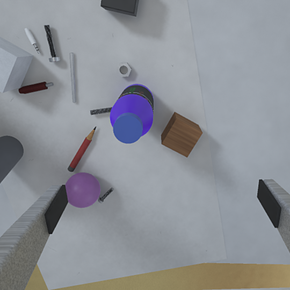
**please estimate depth for the nut @ (120, 72)
Answer in mm.**
419 millimeters

**For this image, is the bolt @ (100, 110) less than 200 millimeters away from the camera?**
no

**Compared with the bottle @ (132, 113), is the cube @ (181, 135) closer to the camera?**
no

